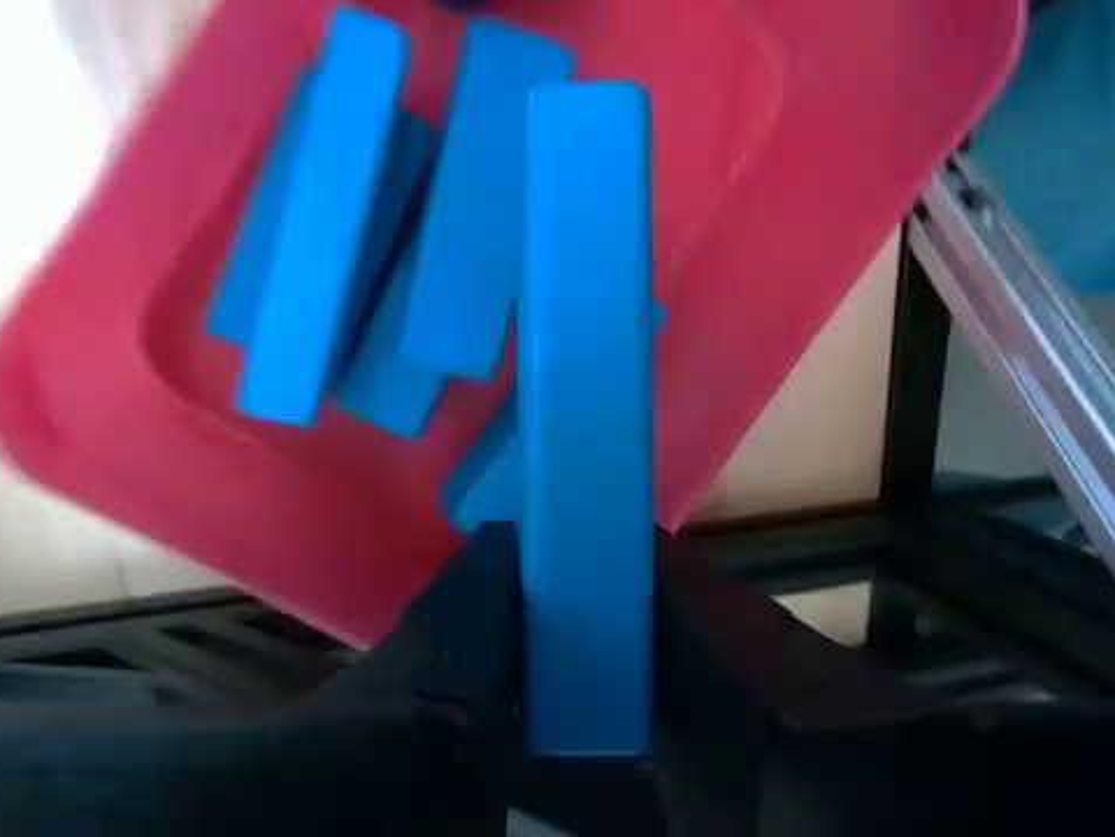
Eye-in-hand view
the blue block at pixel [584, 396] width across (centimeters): 1.5
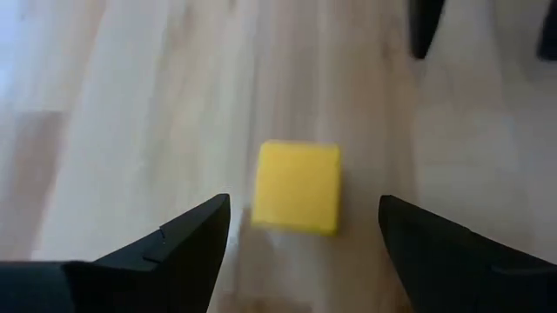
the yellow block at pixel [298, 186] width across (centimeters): 3.0
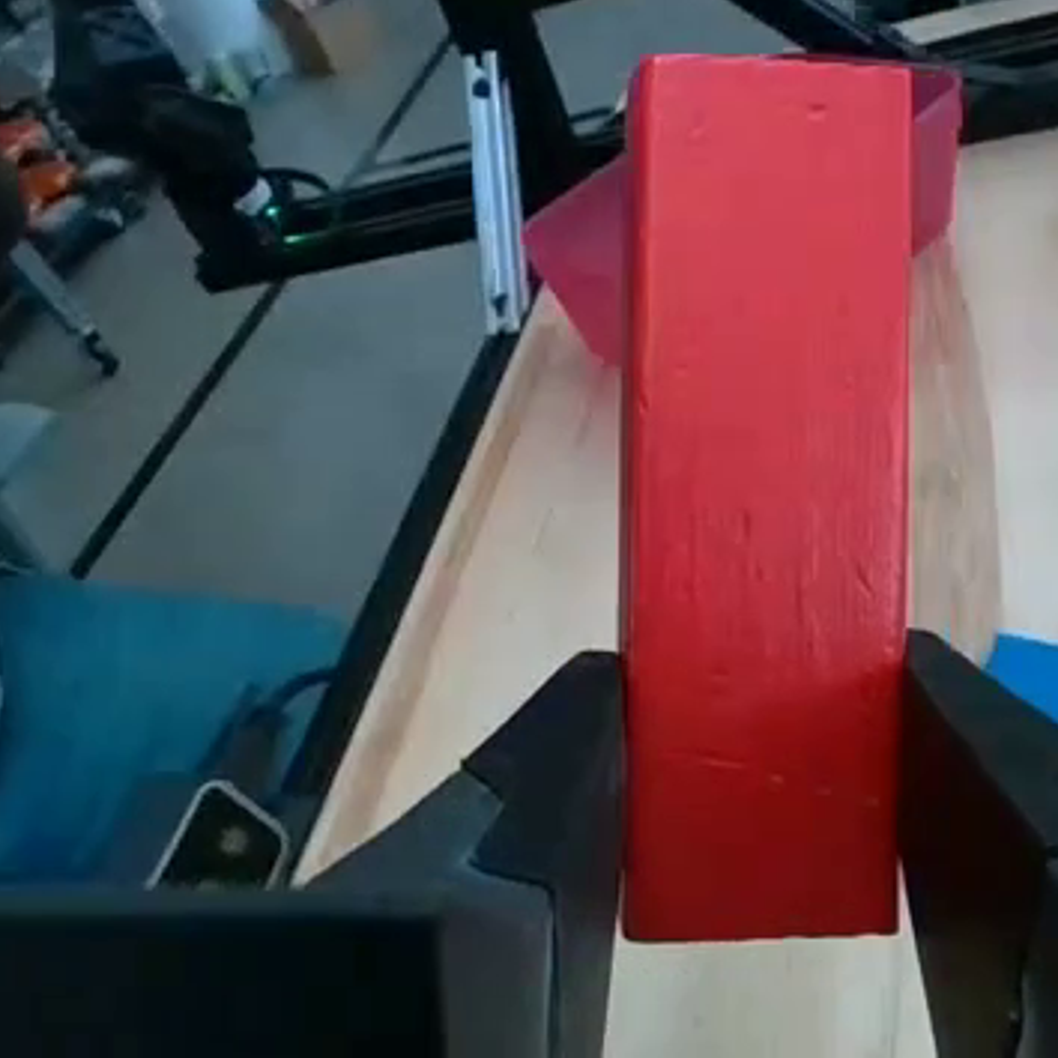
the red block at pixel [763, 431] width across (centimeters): 2.7
